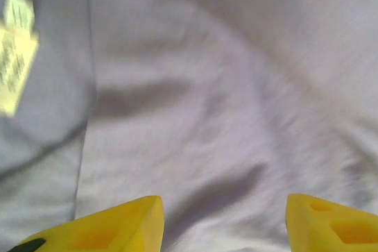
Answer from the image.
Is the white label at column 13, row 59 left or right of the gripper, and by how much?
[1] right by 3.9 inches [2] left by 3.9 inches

[2]

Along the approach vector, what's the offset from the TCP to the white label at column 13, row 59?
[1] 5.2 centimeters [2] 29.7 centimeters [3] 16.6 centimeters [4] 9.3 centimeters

[1]

